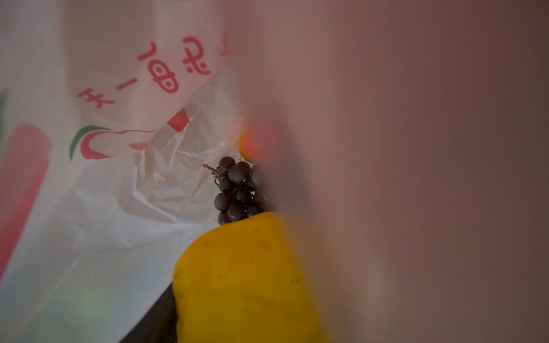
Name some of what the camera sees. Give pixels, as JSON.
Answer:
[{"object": "bag", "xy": [189, 183]}]

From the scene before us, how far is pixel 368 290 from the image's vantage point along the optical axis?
0.247ft

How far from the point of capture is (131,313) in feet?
0.717

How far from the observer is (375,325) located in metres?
0.070

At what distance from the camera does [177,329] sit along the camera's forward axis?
0.211 ft

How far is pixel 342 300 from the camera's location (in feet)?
0.227

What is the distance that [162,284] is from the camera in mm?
225

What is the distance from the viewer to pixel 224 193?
0.194 metres

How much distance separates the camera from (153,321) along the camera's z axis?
0.068 meters

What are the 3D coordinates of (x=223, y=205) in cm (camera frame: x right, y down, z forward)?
(-4.4, 3.4, 18.8)
